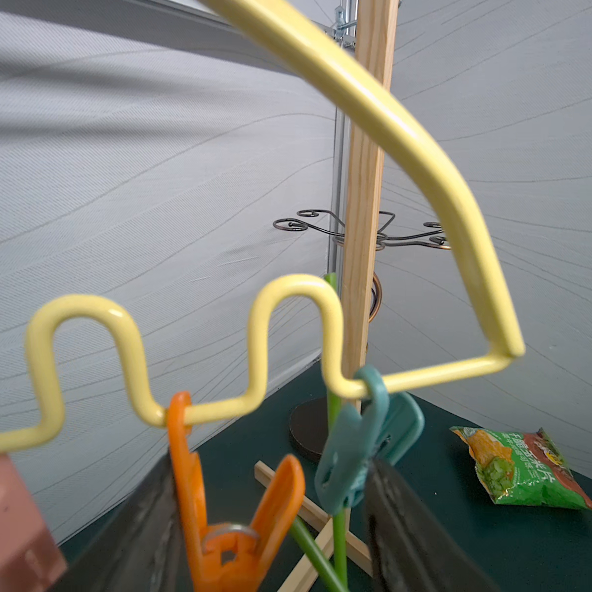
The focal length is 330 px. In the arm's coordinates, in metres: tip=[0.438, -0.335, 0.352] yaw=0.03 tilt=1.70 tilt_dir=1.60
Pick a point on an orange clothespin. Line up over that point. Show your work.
Orange clothespin: pixel (251, 542)
Spot straight below the gripper: (275, 476)
Error right in the picture ≈ -0.007 m
Error up in the picture ≈ -0.009 m
Picture right, in the arm's axes = (cos(yaw), sin(yaw)) = (cos(0.03), sin(0.03)) = (1.000, 0.030)
Picture up, in the arm's axes = (-sin(yaw), cos(yaw)) = (-0.030, 1.000)
Move = error right * picture right + error up * picture up = -0.007 * (1.000, 0.030) + (-0.009) * (-0.030, 1.000) = (-0.007, -0.009) m
Target = tip + move = (0.438, -0.335) + (-0.007, -0.009) = (0.431, -0.344) m
Length of the move = sqrt((-0.007)^2 + (-0.009)^2) = 0.011 m
Lined up before the move (within 0.02 m)? 0.011 < 0.02, so yes
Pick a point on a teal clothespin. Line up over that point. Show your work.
Teal clothespin: pixel (346, 460)
Spot straight below the gripper: (275, 476)
Error right in the picture ≈ 0.019 m
Error up in the picture ≈ -0.001 m
Picture right, in the arm's axes = (cos(yaw), sin(yaw)) = (cos(0.03), sin(0.03)) = (1.000, 0.030)
Picture up, in the arm's axes = (-sin(yaw), cos(yaw)) = (-0.030, 1.000)
Move = error right * picture right + error up * picture up = 0.019 * (1.000, 0.030) + (-0.001) * (-0.030, 1.000) = (0.019, 0.000) m
Target = tip + move = (0.438, -0.335) + (0.019, 0.000) = (0.457, -0.335) m
Length of the move = sqrt(0.019^2 + 0.000^2) = 0.019 m
Lined up before the move (within 0.02 m)? 0.019 < 0.02, so yes
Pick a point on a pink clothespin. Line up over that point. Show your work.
Pink clothespin: pixel (7, 542)
Spot straight below the gripper: (275, 476)
Error right in the picture ≈ -0.066 m
Error up in the picture ≈ -0.015 m
Picture right, in the arm's axes = (cos(yaw), sin(yaw)) = (cos(0.03), sin(0.03)) = (1.000, 0.030)
Picture up, in the arm's axes = (-sin(yaw), cos(yaw)) = (-0.030, 1.000)
Move = error right * picture right + error up * picture up = -0.066 * (1.000, 0.030) + (-0.015) * (-0.030, 1.000) = (-0.066, -0.017) m
Target = tip + move = (0.438, -0.335) + (-0.066, -0.017) = (0.372, -0.352) m
Length of the move = sqrt((-0.066)^2 + (-0.017)^2) = 0.068 m
Lined up before the move (within 0.02 m)? 0.068 >= 0.02, so no
